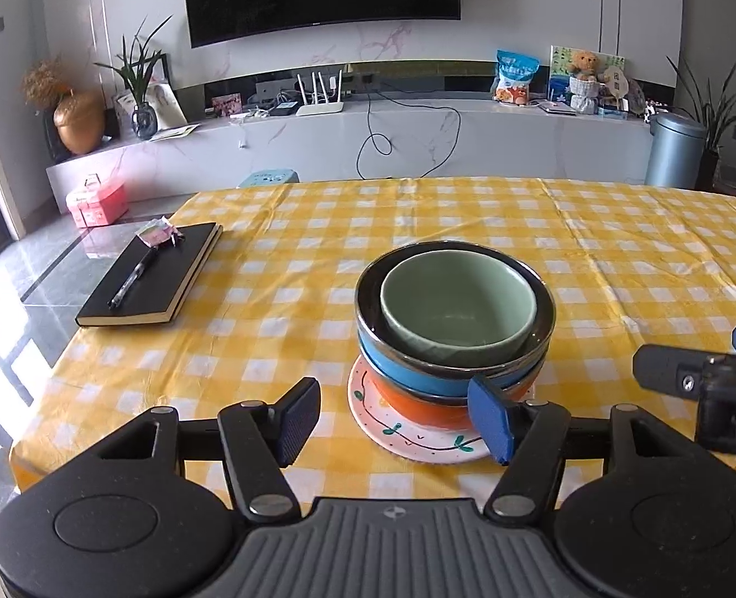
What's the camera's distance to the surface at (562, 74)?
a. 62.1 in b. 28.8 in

a.

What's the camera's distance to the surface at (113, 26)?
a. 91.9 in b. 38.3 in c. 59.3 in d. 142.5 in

c.

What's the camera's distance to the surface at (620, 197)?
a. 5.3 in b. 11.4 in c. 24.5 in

c.

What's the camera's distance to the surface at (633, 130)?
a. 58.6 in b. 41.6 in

a.

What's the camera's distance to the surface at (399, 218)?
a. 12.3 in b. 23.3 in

b.

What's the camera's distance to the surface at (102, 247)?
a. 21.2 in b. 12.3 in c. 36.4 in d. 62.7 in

d.

